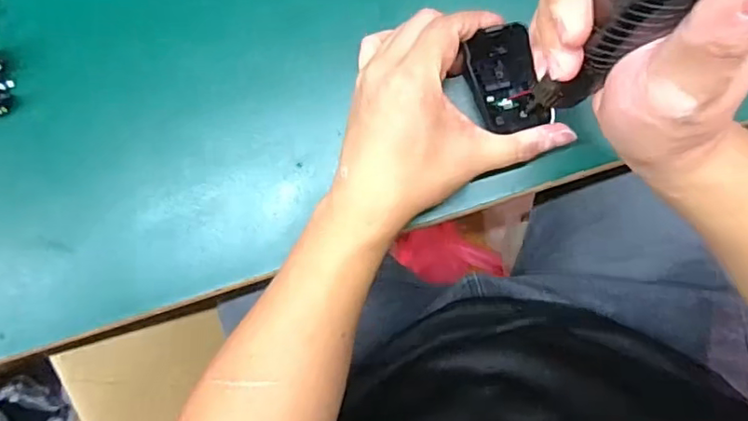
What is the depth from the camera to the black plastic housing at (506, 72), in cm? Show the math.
Opposite edges: (487, 28), (518, 132)
Real size across the line of sight ≈ 6.9 cm
Size in the image = √((518 − 487)² + (132 − 28)²) = 109 px
Focal length ≈ 590 px
Distance from the camera = focal length × real size / size in the image = 590 × 6.9 / 109 = 37.3 cm
